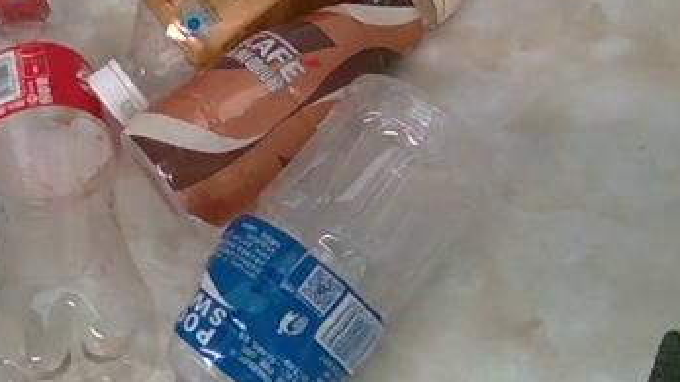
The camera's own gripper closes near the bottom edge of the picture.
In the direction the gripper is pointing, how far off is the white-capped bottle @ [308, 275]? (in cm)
12.8 cm
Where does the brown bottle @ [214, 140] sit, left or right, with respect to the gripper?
left
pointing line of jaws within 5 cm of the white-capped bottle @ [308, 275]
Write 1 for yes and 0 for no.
0
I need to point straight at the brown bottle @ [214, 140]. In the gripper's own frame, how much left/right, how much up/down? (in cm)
left by 2.2 cm and down by 7.9 cm
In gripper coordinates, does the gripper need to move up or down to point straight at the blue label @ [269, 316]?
down
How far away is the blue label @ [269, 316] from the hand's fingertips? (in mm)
157 mm
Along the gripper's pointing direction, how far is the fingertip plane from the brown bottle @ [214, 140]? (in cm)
19.1 cm
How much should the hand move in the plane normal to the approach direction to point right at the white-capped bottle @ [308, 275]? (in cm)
right by 1.1 cm and down by 9.3 cm
